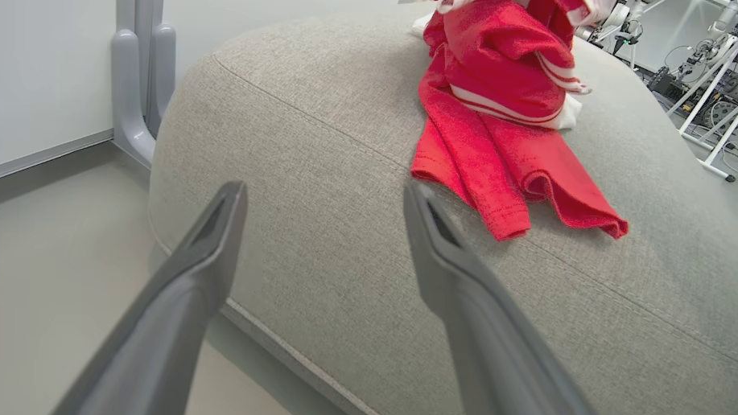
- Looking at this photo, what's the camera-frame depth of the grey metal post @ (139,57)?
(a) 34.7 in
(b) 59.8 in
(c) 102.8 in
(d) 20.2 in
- d
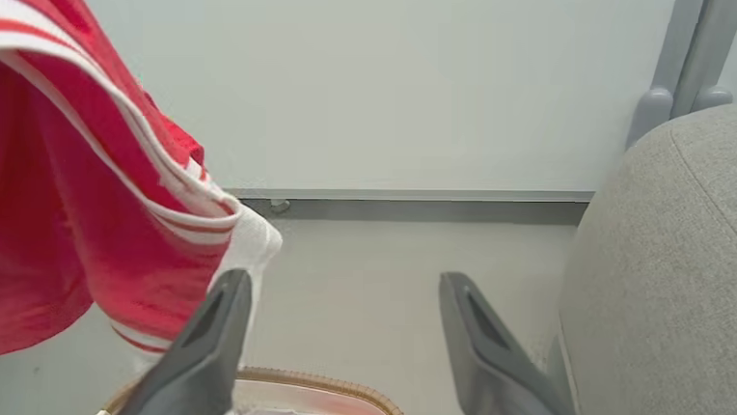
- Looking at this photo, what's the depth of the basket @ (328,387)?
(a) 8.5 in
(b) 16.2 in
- b
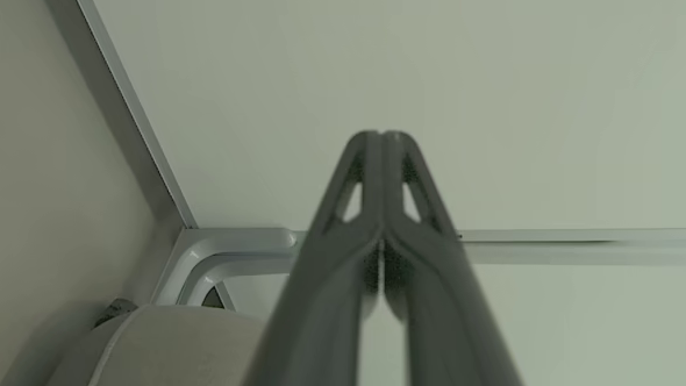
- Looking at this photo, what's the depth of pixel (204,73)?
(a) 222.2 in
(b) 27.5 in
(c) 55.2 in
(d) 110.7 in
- b
